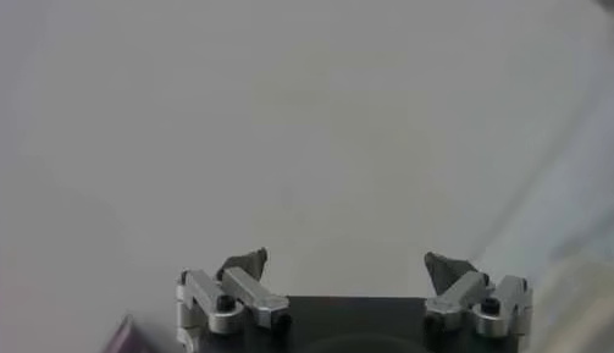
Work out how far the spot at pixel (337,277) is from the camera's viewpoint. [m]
0.717 meters
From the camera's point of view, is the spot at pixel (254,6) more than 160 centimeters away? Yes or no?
No
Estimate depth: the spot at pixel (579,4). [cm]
59.4 centimeters
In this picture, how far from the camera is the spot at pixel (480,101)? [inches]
25.2 inches
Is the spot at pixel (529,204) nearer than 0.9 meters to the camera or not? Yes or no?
Yes
